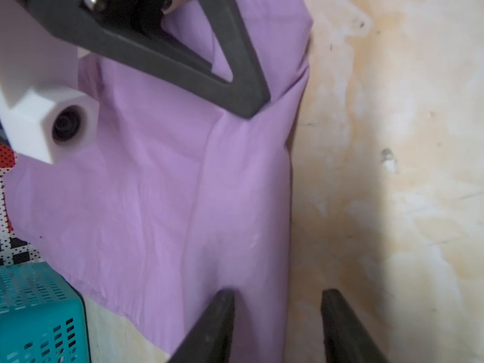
Prompt: If a crop mistakenly cut the part of the basket located at 18,306 out of the photo, which half was removed, left or right?
Response: Left

Prompt: Poking the basket located at 18,306 so it moves away from the image's vertical centre line: right or left side?
Response: Right

